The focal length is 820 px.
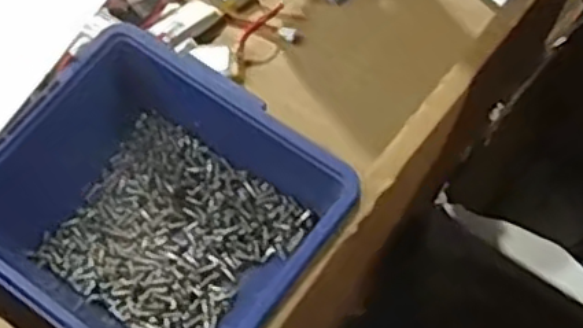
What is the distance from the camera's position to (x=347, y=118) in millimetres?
419

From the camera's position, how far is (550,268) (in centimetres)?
75.3

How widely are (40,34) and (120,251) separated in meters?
0.110

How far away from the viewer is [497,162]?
1.011m

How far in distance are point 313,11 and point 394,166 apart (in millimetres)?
137

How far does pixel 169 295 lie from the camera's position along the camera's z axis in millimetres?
371

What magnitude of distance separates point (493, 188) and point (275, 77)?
2.079 ft

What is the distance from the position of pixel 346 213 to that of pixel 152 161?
0.357 ft

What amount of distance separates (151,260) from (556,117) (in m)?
0.748

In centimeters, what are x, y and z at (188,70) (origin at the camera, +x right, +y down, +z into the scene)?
(-4.5, -4.1, 36.6)

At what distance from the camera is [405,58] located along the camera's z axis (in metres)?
0.431

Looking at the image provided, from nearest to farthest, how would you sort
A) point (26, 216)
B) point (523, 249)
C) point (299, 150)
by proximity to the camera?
point (299, 150) → point (26, 216) → point (523, 249)

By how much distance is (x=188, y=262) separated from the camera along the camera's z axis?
0.378m

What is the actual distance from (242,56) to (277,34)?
23 mm

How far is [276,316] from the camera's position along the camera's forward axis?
323mm

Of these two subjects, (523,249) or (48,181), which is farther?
(523,249)

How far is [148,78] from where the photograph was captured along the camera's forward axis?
0.384 meters

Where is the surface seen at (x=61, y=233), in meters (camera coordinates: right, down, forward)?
(-0.107, 0.033, 0.387)

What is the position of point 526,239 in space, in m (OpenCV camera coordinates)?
(0.223, 0.072, 0.766)

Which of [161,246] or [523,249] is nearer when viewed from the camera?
[161,246]

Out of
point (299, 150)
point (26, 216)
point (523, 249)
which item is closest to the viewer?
point (299, 150)

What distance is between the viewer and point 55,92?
0.367 m
